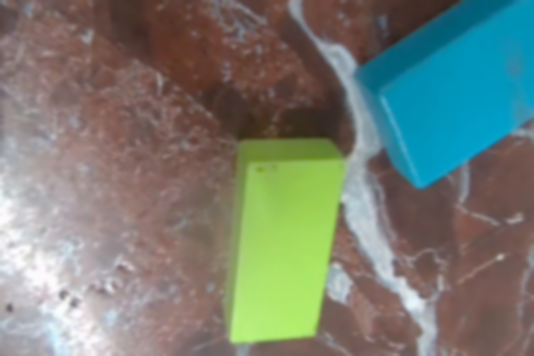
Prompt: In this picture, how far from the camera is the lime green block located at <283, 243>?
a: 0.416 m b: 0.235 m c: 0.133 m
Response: c: 0.133 m

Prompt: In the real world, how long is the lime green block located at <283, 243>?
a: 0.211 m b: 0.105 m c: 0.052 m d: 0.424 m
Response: c: 0.052 m

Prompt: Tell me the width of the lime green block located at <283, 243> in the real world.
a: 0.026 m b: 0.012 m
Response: a: 0.026 m

